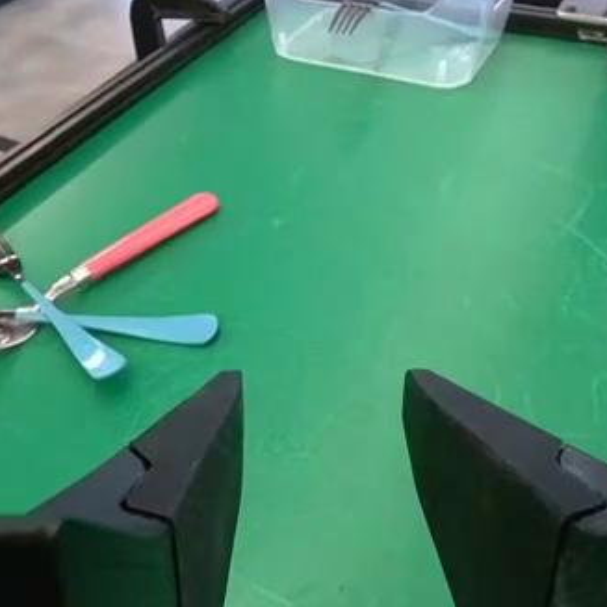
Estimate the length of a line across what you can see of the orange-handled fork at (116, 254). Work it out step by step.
Actual size ~ 12.1 cm
Opposite edges: (46, 295), (215, 197)
Size in the image = sqrt((215 - 46)**2 + (295 - 197)**2) = 195 px
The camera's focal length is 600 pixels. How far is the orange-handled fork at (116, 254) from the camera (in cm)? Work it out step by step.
Depth = focal length * actual size / size in the image = 600 * 12.1 / 195 = 37.2 cm
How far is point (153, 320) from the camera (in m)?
0.323
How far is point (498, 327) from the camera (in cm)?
30.6
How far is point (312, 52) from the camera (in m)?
0.519
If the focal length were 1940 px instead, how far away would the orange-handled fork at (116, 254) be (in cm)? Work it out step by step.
Depth = focal length * actual size / size in the image = 1940 * 12.1 / 195 = 120.4 cm
